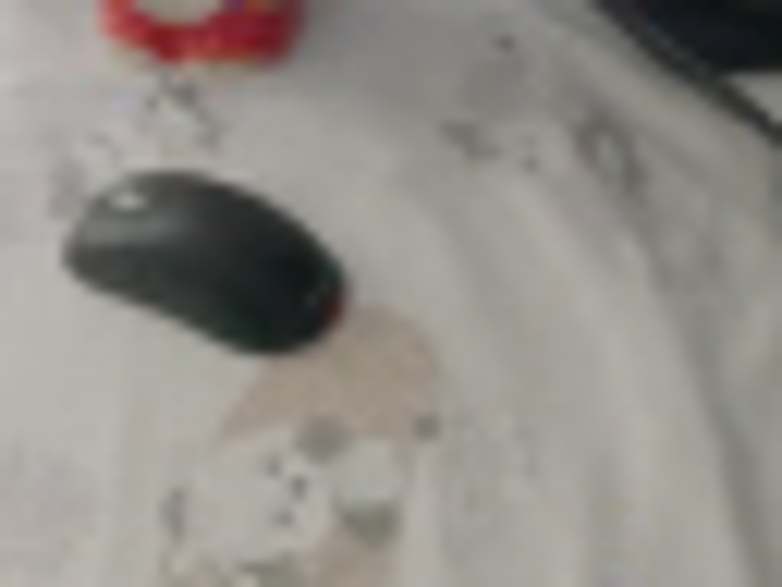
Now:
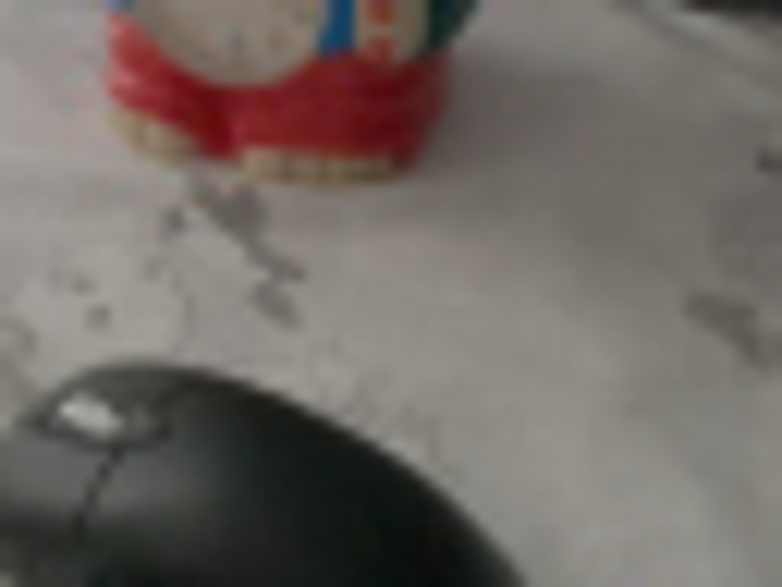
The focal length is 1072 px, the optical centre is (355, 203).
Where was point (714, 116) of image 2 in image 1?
[474, 15]
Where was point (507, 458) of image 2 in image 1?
[335, 211]
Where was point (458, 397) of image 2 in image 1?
[309, 183]
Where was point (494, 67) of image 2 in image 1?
out of view
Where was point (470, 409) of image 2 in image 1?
[316, 188]
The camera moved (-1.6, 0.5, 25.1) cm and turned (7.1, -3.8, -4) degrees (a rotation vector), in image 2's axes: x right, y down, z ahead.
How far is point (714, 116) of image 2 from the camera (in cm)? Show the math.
In image 1: (474, 15)
Lens distortion: too large to triangulate
Estimated depth ≈ 37.8 cm
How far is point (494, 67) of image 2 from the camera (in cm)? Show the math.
In image 1: out of view, so can't triangulate
Estimated depth ≈ 39.7 cm
